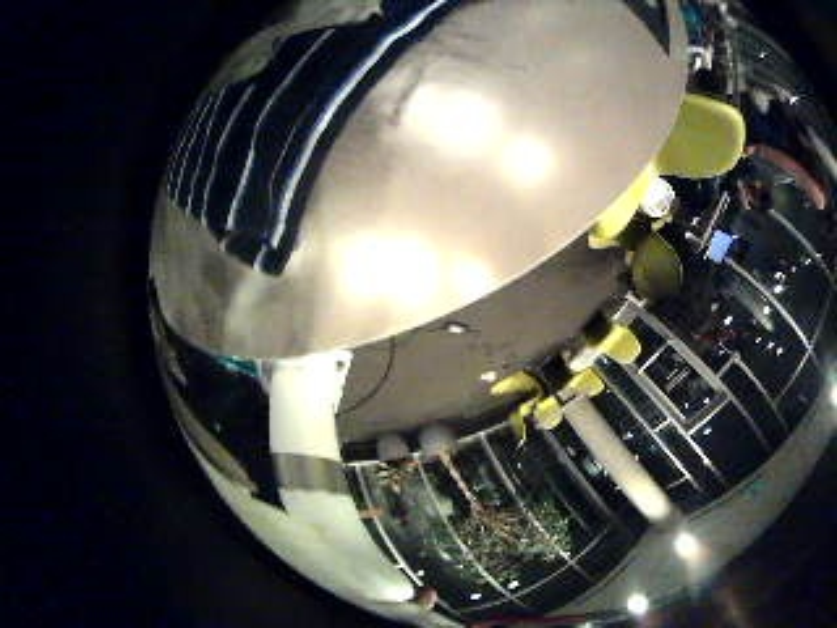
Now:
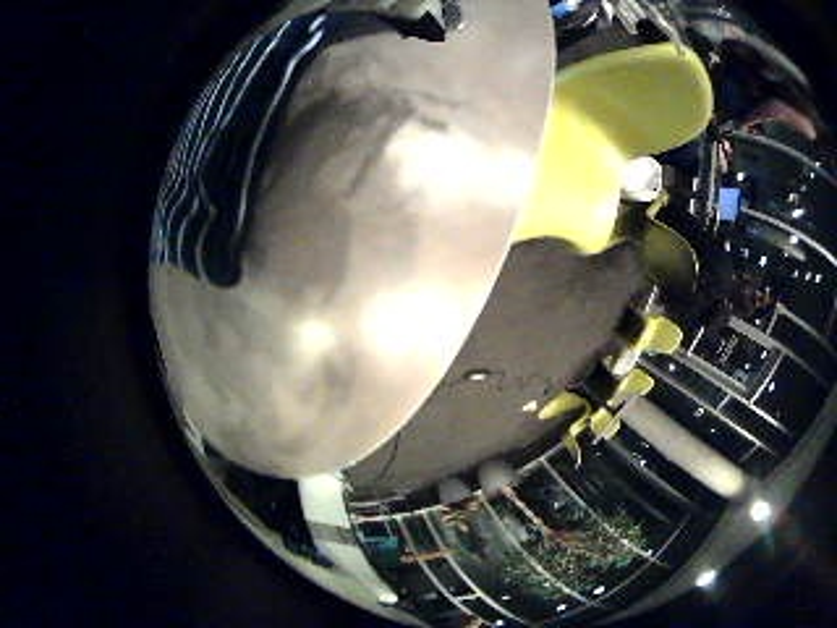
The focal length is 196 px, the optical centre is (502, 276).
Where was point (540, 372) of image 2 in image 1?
[509, 344]
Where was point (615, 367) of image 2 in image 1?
[572, 363]
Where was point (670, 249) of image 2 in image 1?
[663, 260]
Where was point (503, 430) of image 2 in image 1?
[457, 394]
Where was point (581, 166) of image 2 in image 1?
hidden
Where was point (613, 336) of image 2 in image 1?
[578, 332]
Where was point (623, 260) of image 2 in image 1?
[611, 265]
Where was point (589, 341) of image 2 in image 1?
[557, 330]
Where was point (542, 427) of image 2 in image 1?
[492, 402]
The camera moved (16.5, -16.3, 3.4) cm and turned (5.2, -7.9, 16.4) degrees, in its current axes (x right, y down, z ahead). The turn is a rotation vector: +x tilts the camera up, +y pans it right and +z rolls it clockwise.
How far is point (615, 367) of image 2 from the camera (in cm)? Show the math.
Match in image 1: (572, 363)
Lens distortion: too large to triangulate
Depth by eye ≈ 286.9 cm
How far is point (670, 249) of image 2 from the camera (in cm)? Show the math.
Match in image 1: (663, 260)
Lens distortion: too large to triangulate
Depth by eye ≈ 80.5 cm
